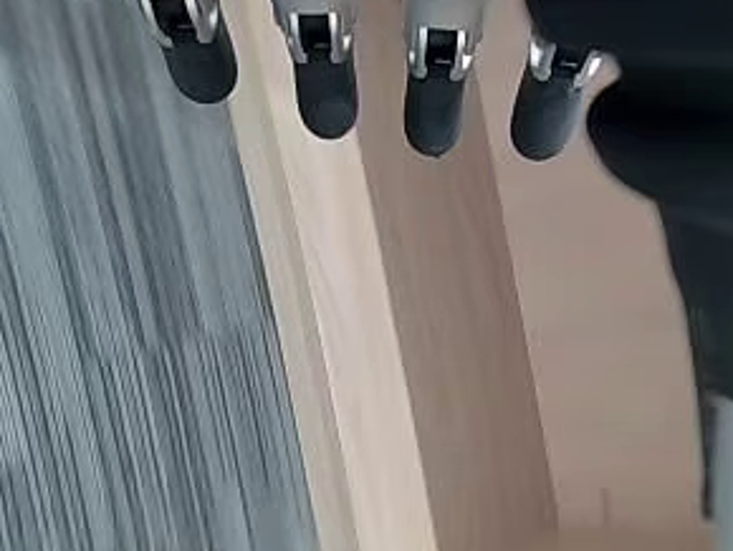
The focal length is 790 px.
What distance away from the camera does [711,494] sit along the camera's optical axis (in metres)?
0.080

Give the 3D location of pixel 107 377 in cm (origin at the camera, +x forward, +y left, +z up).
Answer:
(67.1, 22.1, -8.8)

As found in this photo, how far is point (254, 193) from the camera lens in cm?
78.9

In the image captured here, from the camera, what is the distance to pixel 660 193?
0.216 ft

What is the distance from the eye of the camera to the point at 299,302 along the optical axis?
30.10 inches

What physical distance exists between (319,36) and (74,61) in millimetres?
603

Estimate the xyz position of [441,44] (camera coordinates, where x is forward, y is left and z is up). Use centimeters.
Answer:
(16.6, -1.5, 4.7)

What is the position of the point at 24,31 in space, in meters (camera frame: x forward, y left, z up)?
(0.678, 0.284, 0.201)

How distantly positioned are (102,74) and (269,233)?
204mm

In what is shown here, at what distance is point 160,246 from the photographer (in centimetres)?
73.2

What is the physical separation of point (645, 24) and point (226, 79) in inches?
4.78

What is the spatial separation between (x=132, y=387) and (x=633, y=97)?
668 millimetres

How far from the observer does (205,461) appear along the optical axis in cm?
72.3

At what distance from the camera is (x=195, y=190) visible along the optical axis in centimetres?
76.8

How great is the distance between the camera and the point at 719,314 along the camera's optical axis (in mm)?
68

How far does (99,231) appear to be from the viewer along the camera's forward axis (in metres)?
0.691

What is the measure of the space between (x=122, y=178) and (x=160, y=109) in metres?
0.084

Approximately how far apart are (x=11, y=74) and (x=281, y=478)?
0.437 metres
